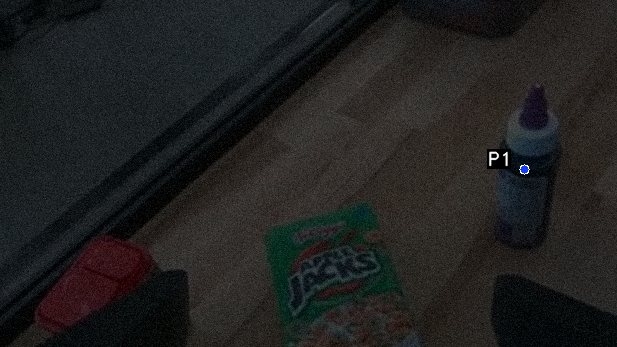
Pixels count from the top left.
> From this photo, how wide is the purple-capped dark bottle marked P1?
3.3 centimetres.
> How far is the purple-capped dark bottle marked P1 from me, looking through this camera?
33.5 centimetres.
